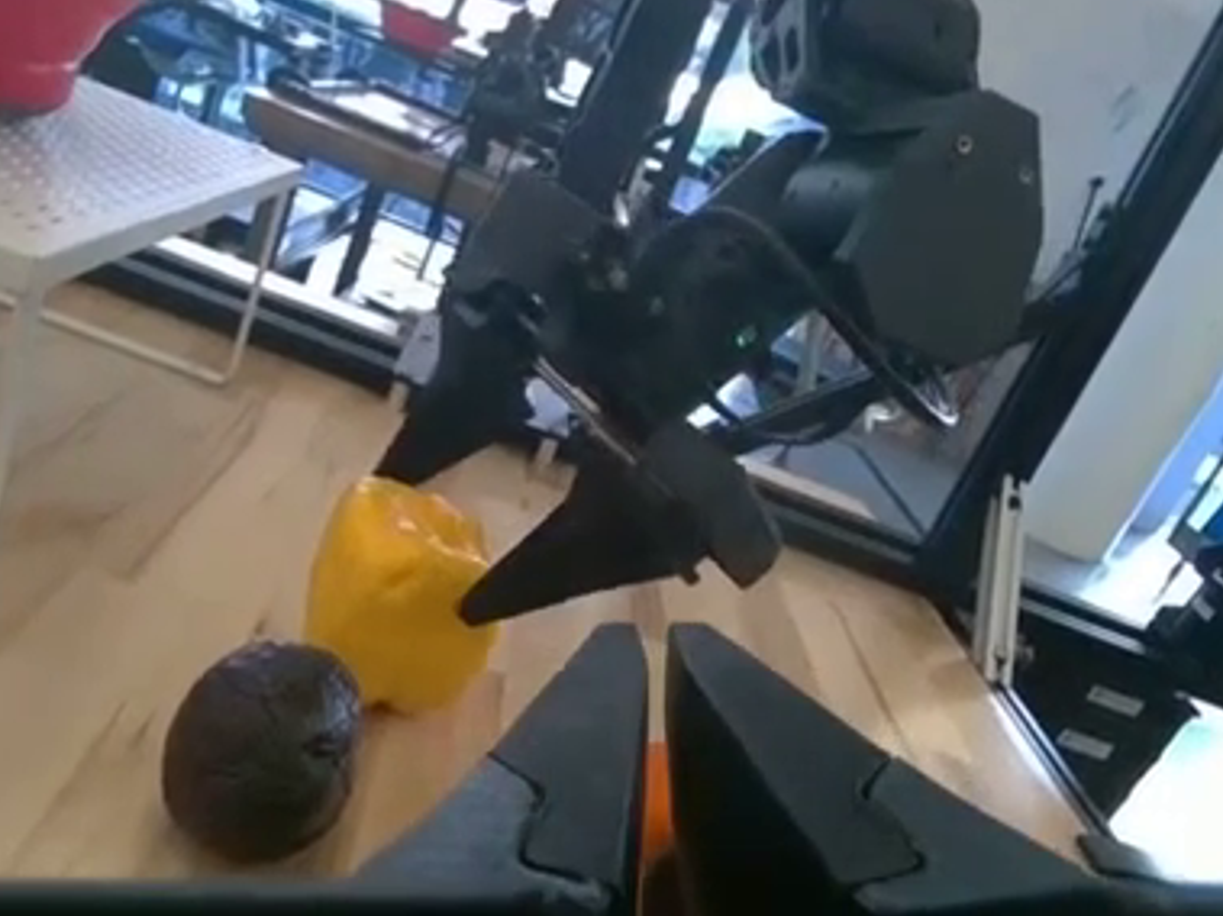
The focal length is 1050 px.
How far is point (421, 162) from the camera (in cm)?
183.5
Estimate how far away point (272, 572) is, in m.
0.454
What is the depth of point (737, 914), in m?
0.078
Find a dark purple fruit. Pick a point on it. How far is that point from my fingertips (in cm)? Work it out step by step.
Where the fingertips would meet: at (668, 671), depth ≈ 11.0 cm
Dark purple fruit: at (259, 746), depth ≈ 28.6 cm
Forward = object depth − fingertip depth = 28.6 − 11.0 = 17.6 cm
Right of the fingertips ≈ -9.5 cm
Down from the fingertips ≈ 5.1 cm
Distance = √(forward² + right² + down²) = √(17.6² + (-9.5)² + 5.1²) = 20.6 cm
